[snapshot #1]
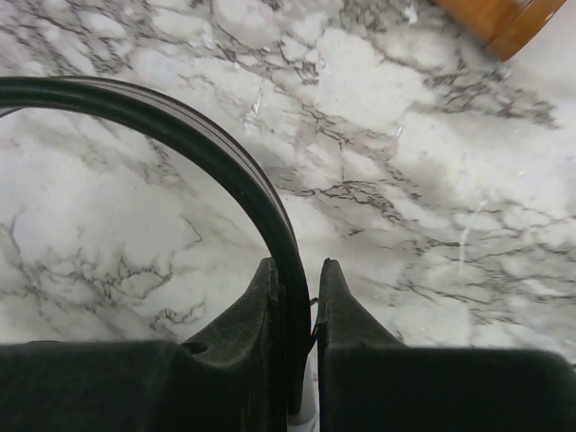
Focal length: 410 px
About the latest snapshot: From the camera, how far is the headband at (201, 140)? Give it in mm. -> 109 millimeters.
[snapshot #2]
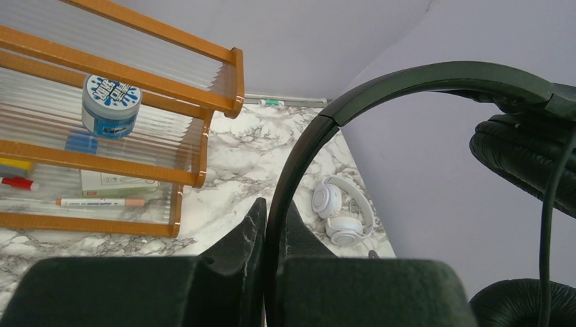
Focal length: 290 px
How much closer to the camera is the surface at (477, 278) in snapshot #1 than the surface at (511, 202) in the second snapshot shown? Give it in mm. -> 459 millimeters.
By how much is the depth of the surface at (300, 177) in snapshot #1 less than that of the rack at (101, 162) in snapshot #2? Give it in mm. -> 164 millimeters.
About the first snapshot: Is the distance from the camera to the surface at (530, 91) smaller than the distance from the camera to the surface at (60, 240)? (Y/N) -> Y.
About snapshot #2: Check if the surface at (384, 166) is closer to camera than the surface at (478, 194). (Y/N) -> N.
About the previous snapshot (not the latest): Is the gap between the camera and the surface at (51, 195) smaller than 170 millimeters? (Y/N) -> N.
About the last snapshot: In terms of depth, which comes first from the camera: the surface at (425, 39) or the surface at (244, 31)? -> The surface at (244, 31).
